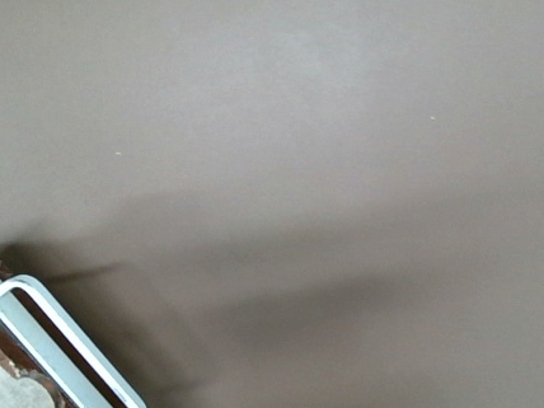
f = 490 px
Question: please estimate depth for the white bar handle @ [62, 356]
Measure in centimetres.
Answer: Around 40.7 cm.

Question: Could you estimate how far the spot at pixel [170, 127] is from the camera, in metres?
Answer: Around 0.531 m.

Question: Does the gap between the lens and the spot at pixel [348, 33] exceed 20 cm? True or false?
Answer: True.

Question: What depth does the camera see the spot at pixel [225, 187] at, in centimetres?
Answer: Around 53.8 cm.

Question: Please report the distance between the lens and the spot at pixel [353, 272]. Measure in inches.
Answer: Around 21.5 in.

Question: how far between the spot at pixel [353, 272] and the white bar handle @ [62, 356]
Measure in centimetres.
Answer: Around 30.6 cm.

